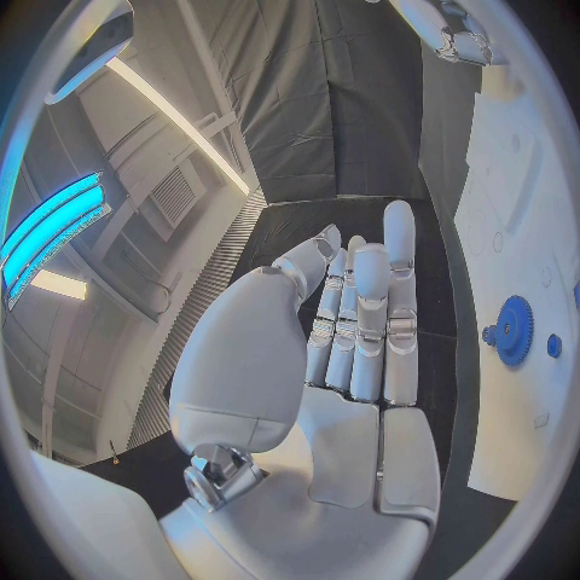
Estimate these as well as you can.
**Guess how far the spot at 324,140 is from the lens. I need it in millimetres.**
899 mm or so.

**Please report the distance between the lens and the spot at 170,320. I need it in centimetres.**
I'd say 125.3 cm.

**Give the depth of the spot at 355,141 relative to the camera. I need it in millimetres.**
Approximately 823 mm.

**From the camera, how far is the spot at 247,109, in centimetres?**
It's about 89.5 cm away.

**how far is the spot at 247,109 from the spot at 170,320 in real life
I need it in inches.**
Around 60.8 in.

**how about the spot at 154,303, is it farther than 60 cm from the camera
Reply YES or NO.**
YES

